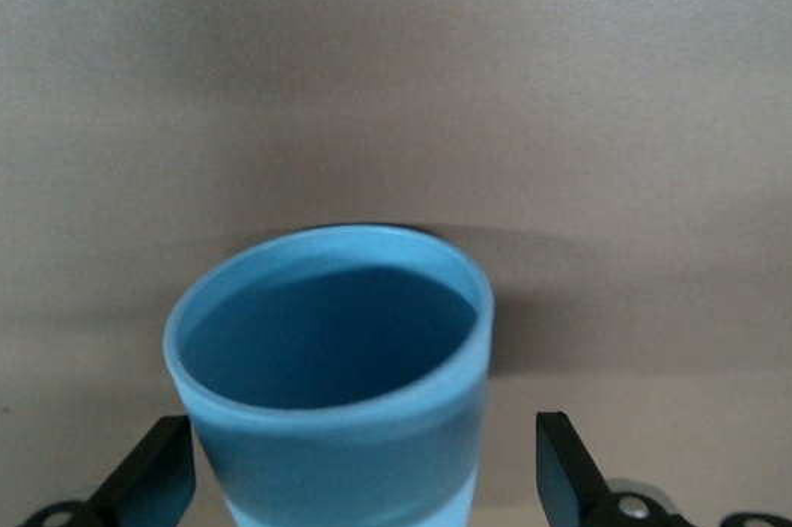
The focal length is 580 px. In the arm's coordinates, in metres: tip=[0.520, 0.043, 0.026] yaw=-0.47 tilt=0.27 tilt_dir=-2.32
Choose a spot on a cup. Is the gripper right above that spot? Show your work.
Cup: pixel (328, 354)
Going straight down, the gripper lands at: (365, 425)
Error right in the picture ≈ -0.015 m
Error up in the picture ≈ 0.006 m
Picture right, in the arm's axes = (cos(yaw), sin(yaw)) = (cos(-0.47), sin(-0.47)) = (0.892, -0.453)
Picture up, in the arm's axes = (-sin(yaw), cos(yaw)) = (0.453, 0.892)
Move = error right × picture right + error up × picture up = -0.015 × (0.892, -0.453) + 0.006 × (0.453, 0.892) = (-0.011, 0.012) m
New position = tip + move = (0.520, 0.043) + (-0.011, 0.012) = (0.509, 0.055) m
Distance to move = √((-0.011)² + 0.012²) = 0.016 m
Lined up (within 0.02 m)? 0.016 < 0.02, so yes
